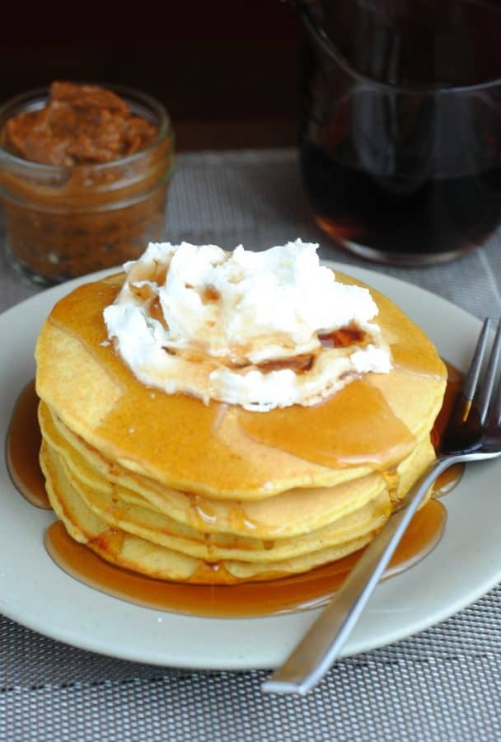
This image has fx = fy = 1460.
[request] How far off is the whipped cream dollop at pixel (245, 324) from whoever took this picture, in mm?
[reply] I'd say 421 mm.
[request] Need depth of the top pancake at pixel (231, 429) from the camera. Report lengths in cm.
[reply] I'd estimate 40.6 cm.
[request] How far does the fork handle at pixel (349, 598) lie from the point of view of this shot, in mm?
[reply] Estimated at 393 mm.
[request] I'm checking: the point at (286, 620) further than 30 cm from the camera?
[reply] Yes.
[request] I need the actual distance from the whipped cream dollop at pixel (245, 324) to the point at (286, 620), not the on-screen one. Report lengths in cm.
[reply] Approximately 8.6 cm.
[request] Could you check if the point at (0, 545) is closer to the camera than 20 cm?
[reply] No.
